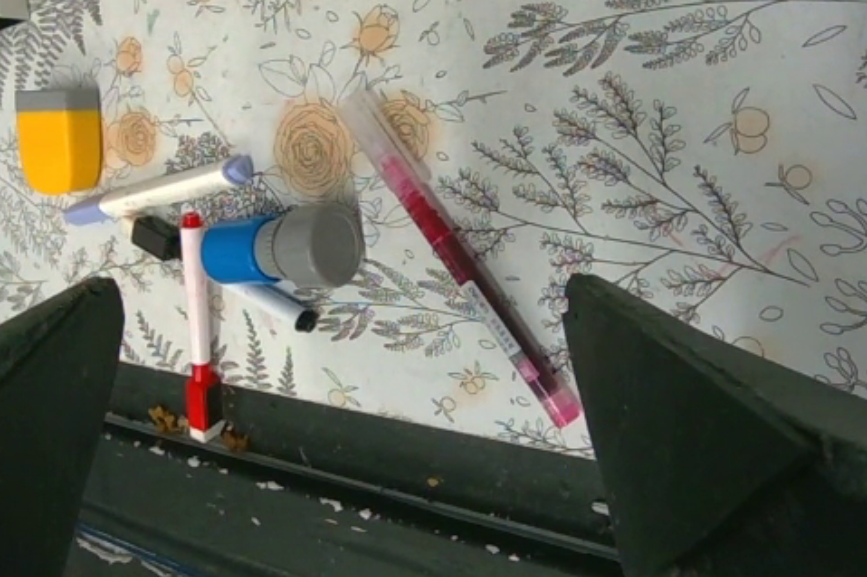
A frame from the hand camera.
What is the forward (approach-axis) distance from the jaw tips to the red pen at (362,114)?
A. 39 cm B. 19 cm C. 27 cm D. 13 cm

D

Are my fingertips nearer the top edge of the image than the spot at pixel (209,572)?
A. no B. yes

B

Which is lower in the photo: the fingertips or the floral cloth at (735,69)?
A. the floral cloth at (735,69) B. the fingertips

B

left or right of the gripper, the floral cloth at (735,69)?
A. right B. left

A

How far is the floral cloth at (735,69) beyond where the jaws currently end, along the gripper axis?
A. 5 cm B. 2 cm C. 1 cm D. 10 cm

D

